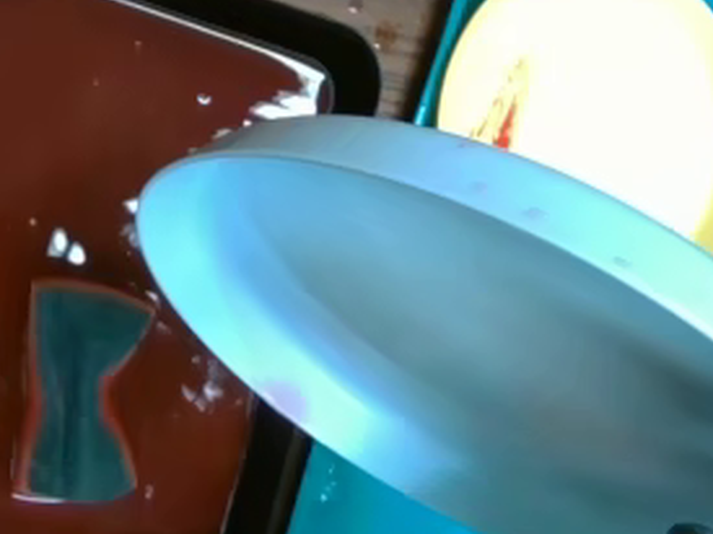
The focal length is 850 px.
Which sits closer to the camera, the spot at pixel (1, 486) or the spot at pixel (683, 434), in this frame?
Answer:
the spot at pixel (683, 434)
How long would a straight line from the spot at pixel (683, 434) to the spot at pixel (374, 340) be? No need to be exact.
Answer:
about 8cm
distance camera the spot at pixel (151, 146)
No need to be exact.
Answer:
about 37cm
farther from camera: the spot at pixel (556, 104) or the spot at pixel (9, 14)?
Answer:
the spot at pixel (556, 104)
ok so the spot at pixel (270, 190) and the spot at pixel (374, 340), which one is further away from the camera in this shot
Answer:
the spot at pixel (374, 340)
